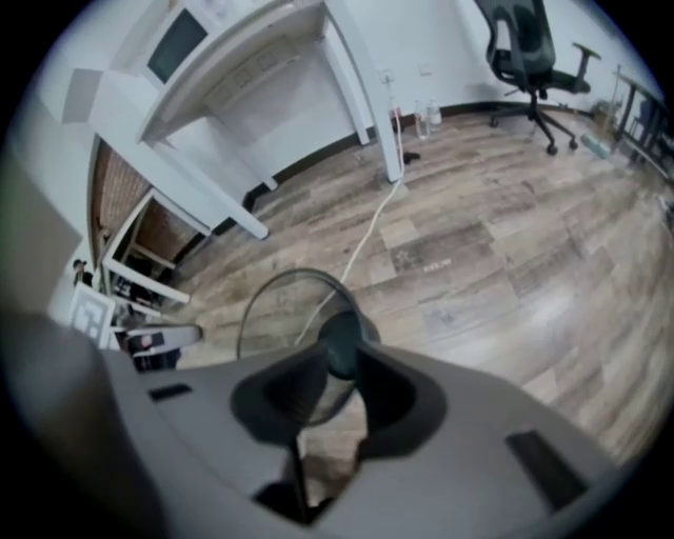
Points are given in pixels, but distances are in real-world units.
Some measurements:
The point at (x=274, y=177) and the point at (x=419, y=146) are 99.7 cm apart.
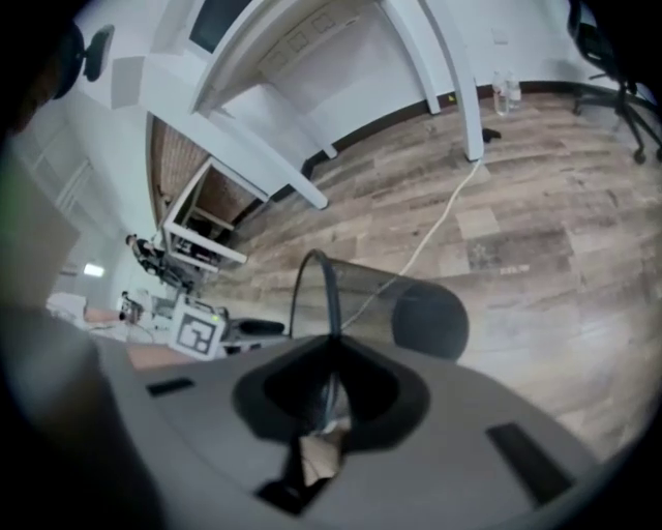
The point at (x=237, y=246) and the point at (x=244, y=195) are 60.2 cm apart.
